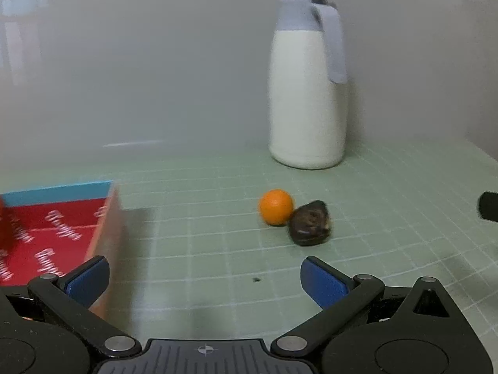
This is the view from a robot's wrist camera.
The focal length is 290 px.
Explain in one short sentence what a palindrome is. A palindrome is a word or phrase that reads the same forwards and backwards.
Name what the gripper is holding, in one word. Nothing
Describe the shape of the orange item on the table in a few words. Round, like a ball
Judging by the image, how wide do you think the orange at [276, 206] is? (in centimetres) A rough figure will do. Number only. 4
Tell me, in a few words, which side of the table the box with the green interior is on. The box's interior is red; it's on the left
